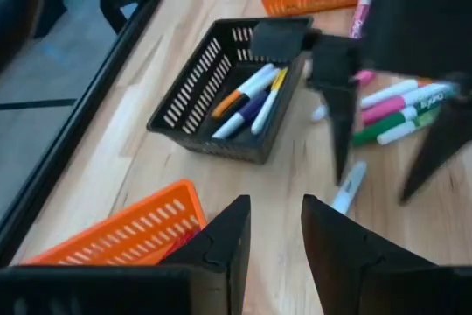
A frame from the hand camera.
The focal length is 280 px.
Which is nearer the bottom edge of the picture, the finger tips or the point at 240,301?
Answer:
The point at 240,301.
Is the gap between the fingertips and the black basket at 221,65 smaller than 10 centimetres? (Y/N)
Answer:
N.
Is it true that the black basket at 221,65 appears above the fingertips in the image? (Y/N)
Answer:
Y.
